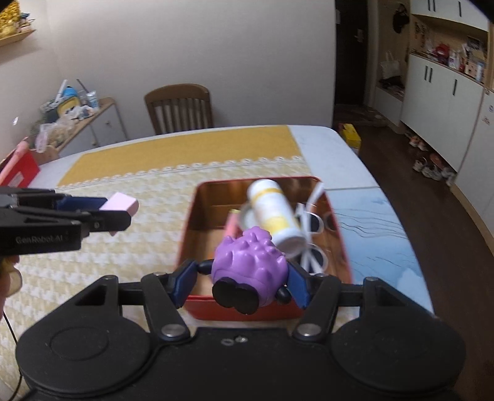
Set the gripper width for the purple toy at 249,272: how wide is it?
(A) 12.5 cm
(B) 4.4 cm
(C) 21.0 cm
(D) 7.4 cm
(B)
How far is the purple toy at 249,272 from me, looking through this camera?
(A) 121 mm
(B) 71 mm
(A)
